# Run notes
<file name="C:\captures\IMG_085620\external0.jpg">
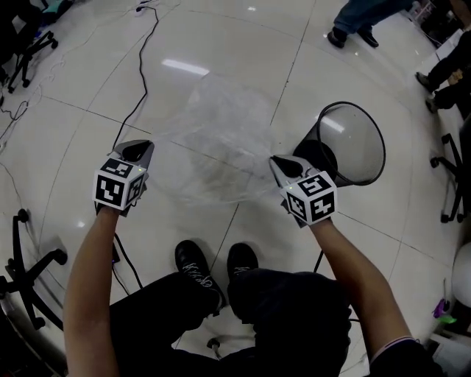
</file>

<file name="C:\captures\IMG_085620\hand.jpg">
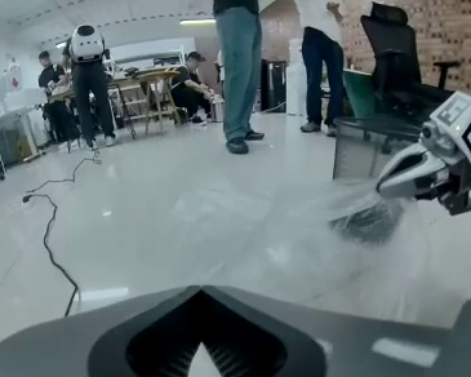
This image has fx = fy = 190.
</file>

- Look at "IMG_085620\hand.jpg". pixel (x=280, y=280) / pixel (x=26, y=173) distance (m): 2.39
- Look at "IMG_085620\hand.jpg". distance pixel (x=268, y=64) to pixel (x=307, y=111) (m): 2.84
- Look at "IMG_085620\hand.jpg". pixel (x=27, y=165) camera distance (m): 1.66
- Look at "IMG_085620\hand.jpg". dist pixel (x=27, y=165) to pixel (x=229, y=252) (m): 2.92
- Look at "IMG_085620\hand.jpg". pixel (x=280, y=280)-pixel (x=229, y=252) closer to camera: pixel (x=280, y=280)
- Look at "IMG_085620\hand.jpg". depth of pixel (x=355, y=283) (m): 0.35
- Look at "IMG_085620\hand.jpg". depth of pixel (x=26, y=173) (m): 1.30
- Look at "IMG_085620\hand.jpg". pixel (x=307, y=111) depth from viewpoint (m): 1.78
